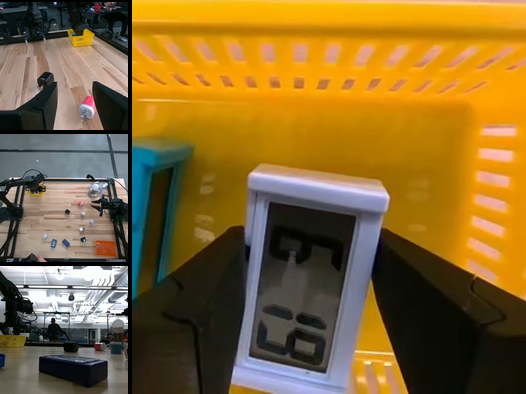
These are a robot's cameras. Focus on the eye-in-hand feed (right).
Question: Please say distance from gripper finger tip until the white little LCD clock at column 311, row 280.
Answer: 1.3 centimeters

